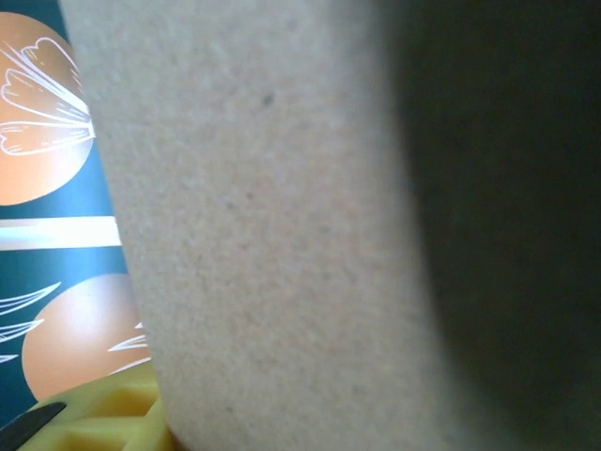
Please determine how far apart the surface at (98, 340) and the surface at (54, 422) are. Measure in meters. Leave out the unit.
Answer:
0.543
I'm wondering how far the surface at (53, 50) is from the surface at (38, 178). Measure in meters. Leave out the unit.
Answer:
0.168
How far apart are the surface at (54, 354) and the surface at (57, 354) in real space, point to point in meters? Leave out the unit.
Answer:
0.003
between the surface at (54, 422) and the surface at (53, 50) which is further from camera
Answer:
surface at (53, 50)
